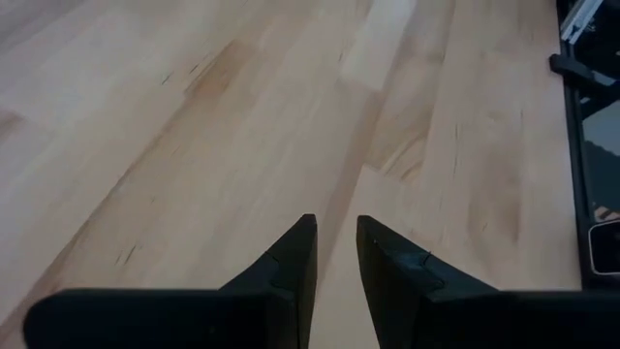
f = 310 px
From where the camera is, is the point at (299, 184) the more distant one compared to the point at (562, 105)?

no

Determine whether the point at (52, 231) is positioned farther from the camera than the point at (422, 62).

no

Find the distance between the point at (46, 194) and the camera.

17.3 cm

